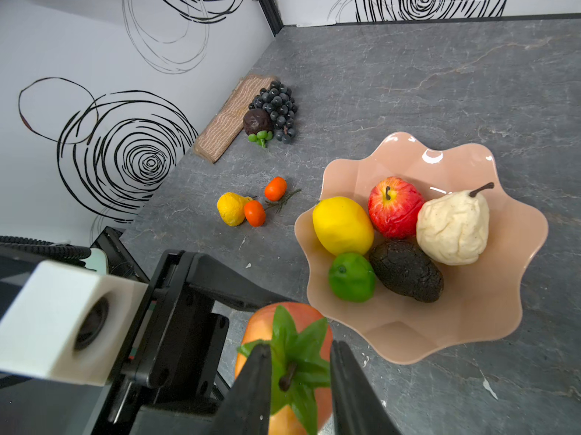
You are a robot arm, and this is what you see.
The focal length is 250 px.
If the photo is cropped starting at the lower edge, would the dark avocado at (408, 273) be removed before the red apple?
Yes
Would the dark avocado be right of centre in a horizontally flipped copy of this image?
No
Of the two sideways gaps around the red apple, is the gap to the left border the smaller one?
No
